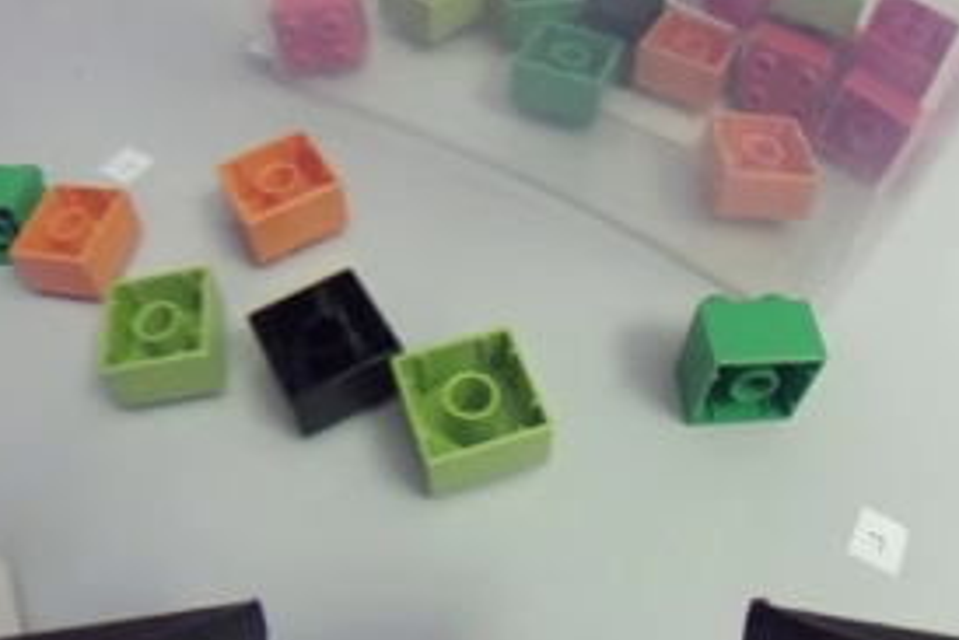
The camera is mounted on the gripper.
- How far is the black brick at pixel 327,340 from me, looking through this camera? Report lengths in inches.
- about 8.1 inches
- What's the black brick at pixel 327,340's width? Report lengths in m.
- about 0.031 meters
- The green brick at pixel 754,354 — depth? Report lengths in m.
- about 0.190 meters
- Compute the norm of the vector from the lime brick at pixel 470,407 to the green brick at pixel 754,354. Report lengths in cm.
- about 7.2 centimeters
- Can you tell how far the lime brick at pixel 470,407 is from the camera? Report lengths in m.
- about 0.202 meters
